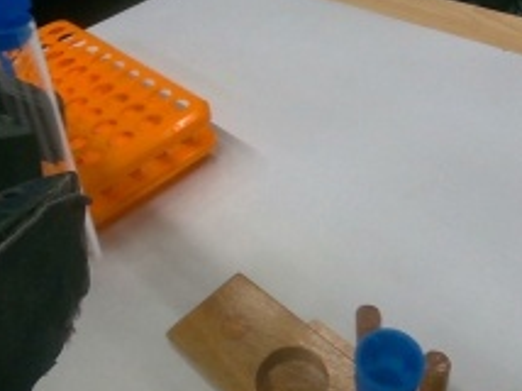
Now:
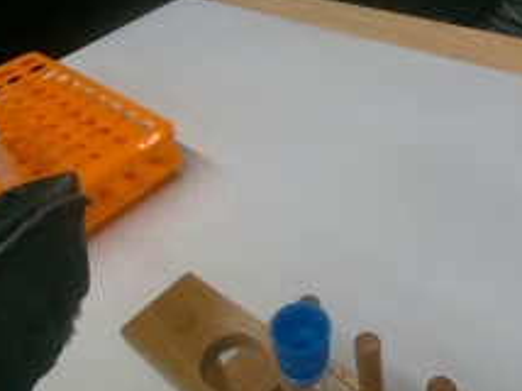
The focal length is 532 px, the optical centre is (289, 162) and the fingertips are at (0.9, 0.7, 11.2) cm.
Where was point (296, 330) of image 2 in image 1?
[384, 362]
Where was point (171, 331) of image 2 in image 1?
[223, 338]
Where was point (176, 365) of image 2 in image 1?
[230, 378]
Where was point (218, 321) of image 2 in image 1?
[273, 330]
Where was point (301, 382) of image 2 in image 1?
out of view
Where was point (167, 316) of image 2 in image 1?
[217, 321]
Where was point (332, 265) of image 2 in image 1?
[372, 262]
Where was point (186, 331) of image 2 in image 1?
[239, 339]
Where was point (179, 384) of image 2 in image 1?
out of view
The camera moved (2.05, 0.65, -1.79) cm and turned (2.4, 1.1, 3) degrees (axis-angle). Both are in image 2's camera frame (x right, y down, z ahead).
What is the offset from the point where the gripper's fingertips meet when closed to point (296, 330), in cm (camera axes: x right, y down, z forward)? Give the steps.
Match in image 1: (384, 362)
Lens distortion: small
Without the rotation = (384, 362) rotated by (-2.4, -1.1, -3) degrees = (386, 382)
Shift in x = 386 - 296 = 90 px
Pixels from centre = 386 - 289 = 97 px
Depth = (focal length × move right - pixels from centre × move ahead) / shift = (532 × 2.05 - 97 × (-1.79)) / 90 = (1090.6 - (-173.63)) / 90 = 1264.23 / 90 = 14.0 cm
Right of the camera = (x - centre x) × depth / focal length = (296 - 289) × 14.0 / 532 = 0.2 cm
Down from the camera = (y - centre y) × depth / focal length = (330 - 162) × 14.0 / 532 = 4.4 cm
Offset = (right, down, depth) - fingertips = (0.2, 4.4, 14.0) - (0.9, 0.7, 11.2) = (-0.7, 3.7, 2.8) cm
Would closing now pinch that exact spot? no
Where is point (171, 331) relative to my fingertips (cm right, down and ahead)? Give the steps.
Match in image 1: (223, 338)
Lens distortion: small
Without the rotation = (223, 338) rotated by (-2.4, -1.1, -3) degrees = (222, 367)
Shift in x = 222 - 171 = 51 px
Pixels from centre = 222 - 289 = -67 px
Depth = (focal length × move right - pixels from centre × move ahead) / shift = (532 × 2.05 - (-67) × (-1.79)) / 51 = (1090.6 - 119.93) / 51 = 970.67 / 51 = 19.0 cm
Right of the camera = (x - centre x) × depth / focal length = (171 - 289) × 19.0 / 532 = -4.2 cm
Down from the camera = (y - centre y) × depth / focal length = (331 - 162) × 19.0 / 532 = 6.0 cm
Offset = (right, down, depth) - fingertips = (-4.2, 6.0, 19.0) - (0.9, 0.7, 11.2) = (-5.1, 5.3, 7.8) cm
Would closing now pinch that exact spot? no
